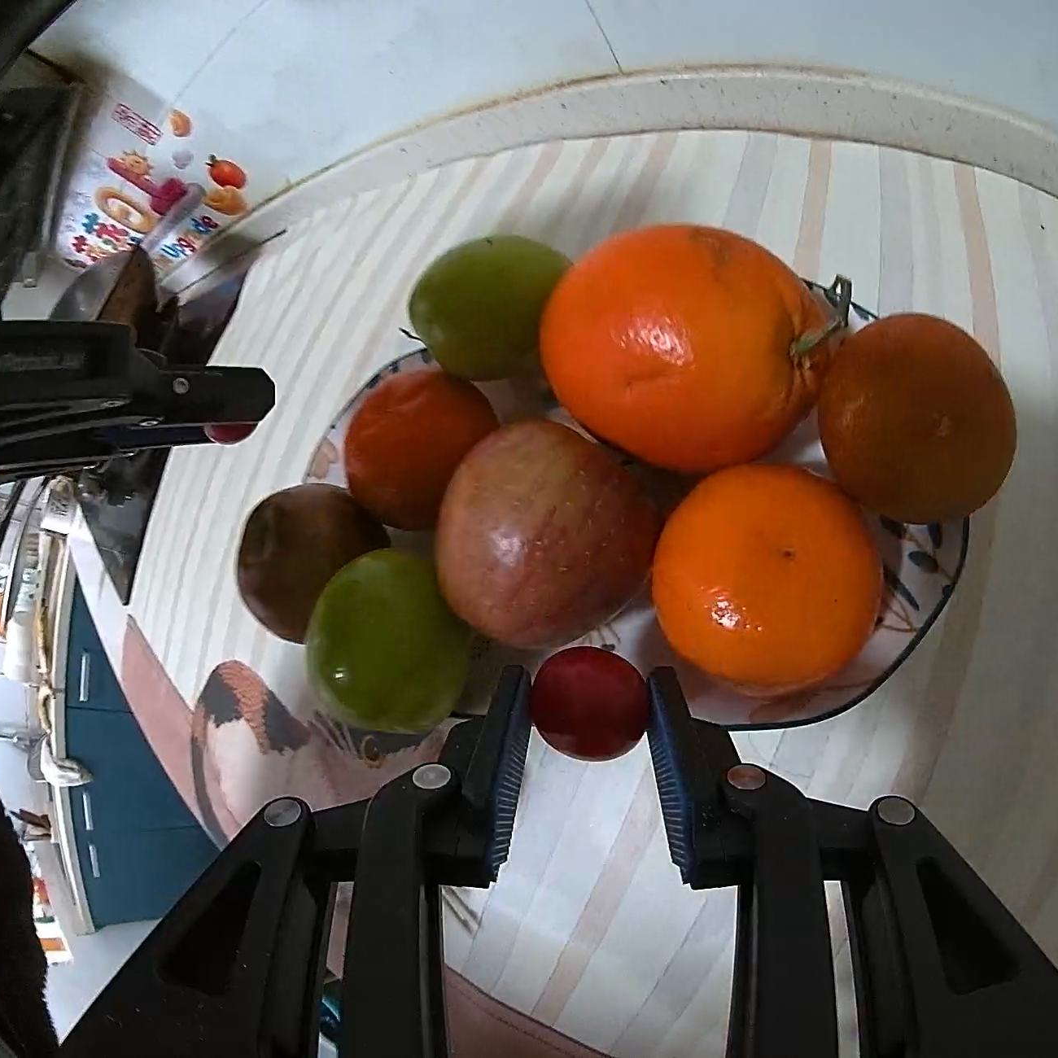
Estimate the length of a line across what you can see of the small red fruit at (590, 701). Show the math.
Actual span ≈ 2.8 cm
Endpoints: (590, 646), (590, 761)
Span in pixels = 761 − 646 = 115 px
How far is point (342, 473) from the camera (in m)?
0.225
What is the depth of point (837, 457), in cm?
10.8
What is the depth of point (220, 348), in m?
0.387
